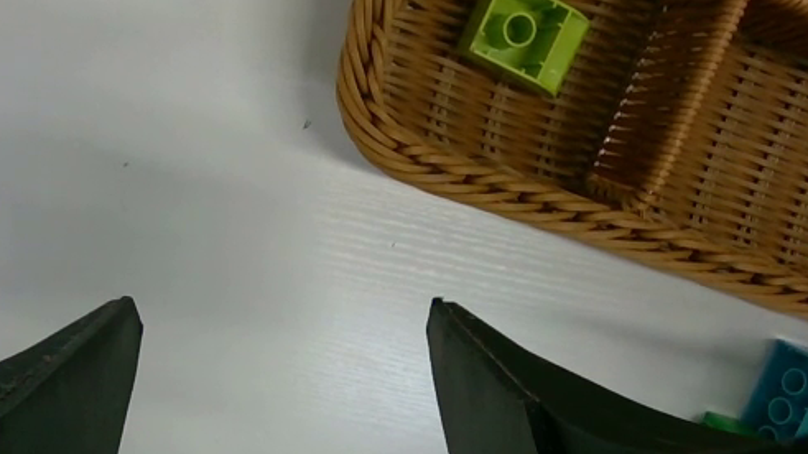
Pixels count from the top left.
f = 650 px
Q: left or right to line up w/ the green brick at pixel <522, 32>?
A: Right
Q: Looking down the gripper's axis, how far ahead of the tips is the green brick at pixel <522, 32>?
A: About 14.3 cm
